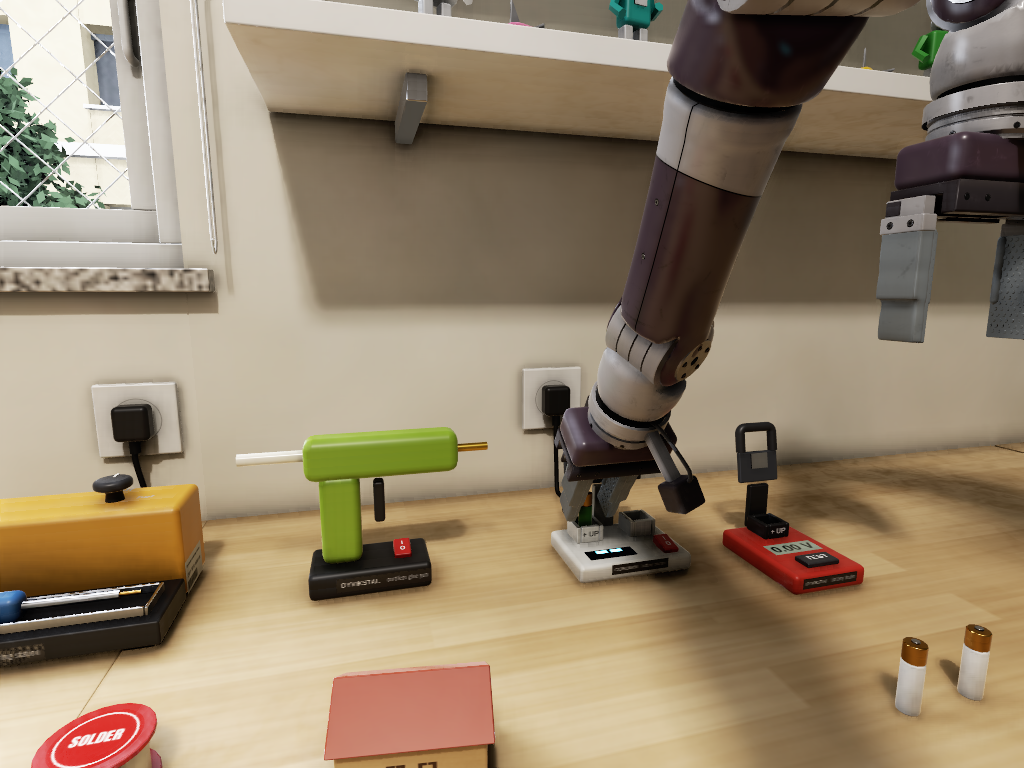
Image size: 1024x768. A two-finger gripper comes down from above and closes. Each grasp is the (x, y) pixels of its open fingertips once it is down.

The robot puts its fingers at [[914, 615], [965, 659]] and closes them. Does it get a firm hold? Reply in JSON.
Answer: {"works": false, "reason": "finger_hits_object"}

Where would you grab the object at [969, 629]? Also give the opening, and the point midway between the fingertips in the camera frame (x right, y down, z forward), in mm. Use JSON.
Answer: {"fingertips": [[940, 658], [1008, 681]], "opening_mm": 36, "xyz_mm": [315, 195, 383]}

